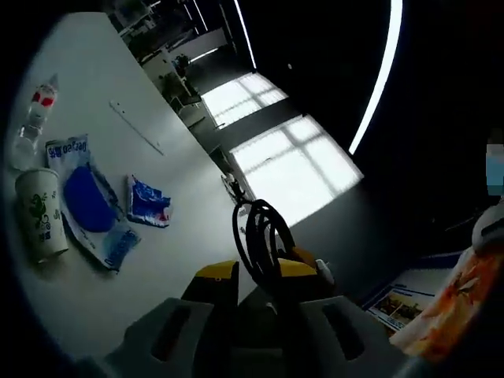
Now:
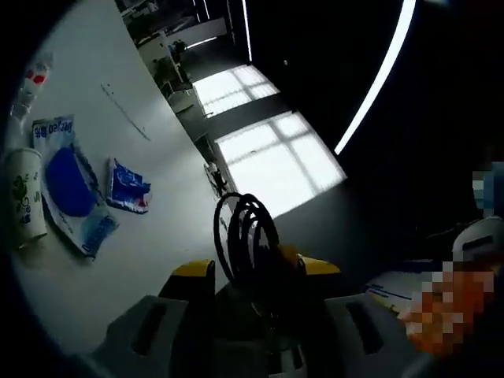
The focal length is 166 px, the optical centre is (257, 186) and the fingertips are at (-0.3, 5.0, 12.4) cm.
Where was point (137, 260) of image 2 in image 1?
[159, 272]
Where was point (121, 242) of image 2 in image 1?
[143, 255]
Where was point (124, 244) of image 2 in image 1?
[146, 257]
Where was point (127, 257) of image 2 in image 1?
[149, 270]
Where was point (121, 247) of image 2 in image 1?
[143, 261]
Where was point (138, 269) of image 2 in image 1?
[161, 281]
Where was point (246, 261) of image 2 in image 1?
[268, 265]
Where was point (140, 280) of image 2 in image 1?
[158, 291]
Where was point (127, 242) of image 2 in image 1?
[149, 256]
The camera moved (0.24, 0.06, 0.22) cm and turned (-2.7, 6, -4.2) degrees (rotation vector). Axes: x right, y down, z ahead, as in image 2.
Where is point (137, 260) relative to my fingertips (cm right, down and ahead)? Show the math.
Match in image 1: (159, 272)
Lens distortion: too large to triangulate
Depth ≈ 22.7 cm
Right of the camera ≈ -22.3 cm
Down from the camera ≈ 13.7 cm
Offset = (right, down, depth) - fingertips = (-22.3, 13.7, 22.7) - (-0.3, 5.0, 12.4) = (-22.0, 8.7, 10.3) cm
Would closing now pinch that exact spot? no
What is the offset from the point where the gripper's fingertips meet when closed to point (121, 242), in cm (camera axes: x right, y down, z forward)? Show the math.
Match in image 1: (143, 255)
Lens distortion: too large to triangulate
Depth ≈ 20.8 cm
Right of the camera ≈ -24.0 cm
Down from the camera ≈ 9.8 cm
Offset = (right, down, depth) - fingertips = (-24.0, 9.8, 20.8) - (-0.3, 5.0, 12.4) = (-23.7, 4.8, 8.4) cm
Would closing now pinch that exact spot? no
